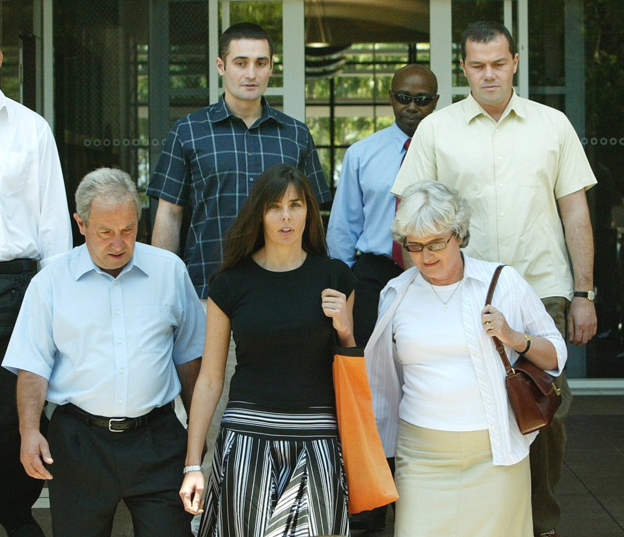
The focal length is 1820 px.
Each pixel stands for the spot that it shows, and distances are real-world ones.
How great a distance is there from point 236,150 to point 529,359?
1.85 meters

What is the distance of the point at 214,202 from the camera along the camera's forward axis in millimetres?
7648

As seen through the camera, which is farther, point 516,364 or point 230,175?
point 230,175

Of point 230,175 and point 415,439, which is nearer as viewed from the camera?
point 415,439

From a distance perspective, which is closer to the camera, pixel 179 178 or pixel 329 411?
pixel 329 411

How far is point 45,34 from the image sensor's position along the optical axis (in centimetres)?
1269

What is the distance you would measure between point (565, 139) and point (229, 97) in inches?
58.1

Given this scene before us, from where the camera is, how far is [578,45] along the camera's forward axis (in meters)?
13.1

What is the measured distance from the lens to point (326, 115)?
26.5 metres

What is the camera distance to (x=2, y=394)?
23.3ft

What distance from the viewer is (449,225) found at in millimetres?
6285

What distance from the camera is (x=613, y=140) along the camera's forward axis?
43.7 feet

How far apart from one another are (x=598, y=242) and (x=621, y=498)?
475cm

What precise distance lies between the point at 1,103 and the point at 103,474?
181cm

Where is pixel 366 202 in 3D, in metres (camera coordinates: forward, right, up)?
(8.38, 0.25, 0.30)

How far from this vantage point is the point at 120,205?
6.08 meters

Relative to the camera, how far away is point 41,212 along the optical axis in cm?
722

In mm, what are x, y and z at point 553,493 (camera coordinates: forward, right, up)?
(7480, 994, -924)

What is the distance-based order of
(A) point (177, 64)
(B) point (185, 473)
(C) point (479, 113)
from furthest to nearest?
1. (A) point (177, 64)
2. (C) point (479, 113)
3. (B) point (185, 473)

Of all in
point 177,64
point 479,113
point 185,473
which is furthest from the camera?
point 177,64

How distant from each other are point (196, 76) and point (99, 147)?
85 cm

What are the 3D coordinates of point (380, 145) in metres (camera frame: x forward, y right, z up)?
(8.45, 0.32, 0.57)

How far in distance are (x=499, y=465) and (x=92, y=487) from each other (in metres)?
1.39
